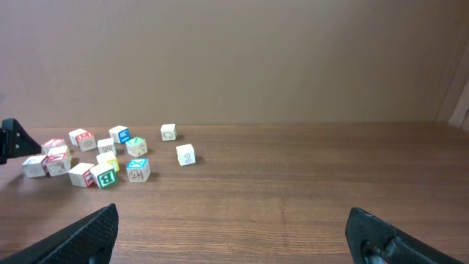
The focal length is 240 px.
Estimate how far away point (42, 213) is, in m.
0.354
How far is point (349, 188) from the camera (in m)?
0.390
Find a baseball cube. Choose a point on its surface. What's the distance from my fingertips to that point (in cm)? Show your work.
Where the fingertips would meet: pixel (231, 218), depth: about 9.5 cm
Baseball cube: pixel (137, 166), depth: about 41.1 cm
Ahead = object depth - fingertip depth = 41.1 - 9.5 = 31.6 cm
Right of the fingertips: about -16.4 cm
Down from the fingertips: about 2.5 cm
Straight-line distance = sqrt(ahead^2 + right^2 + down^2) = sqrt(31.6^2 + (-16.4)^2 + 2.5^2) = 35.7 cm
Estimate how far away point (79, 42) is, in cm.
56.0
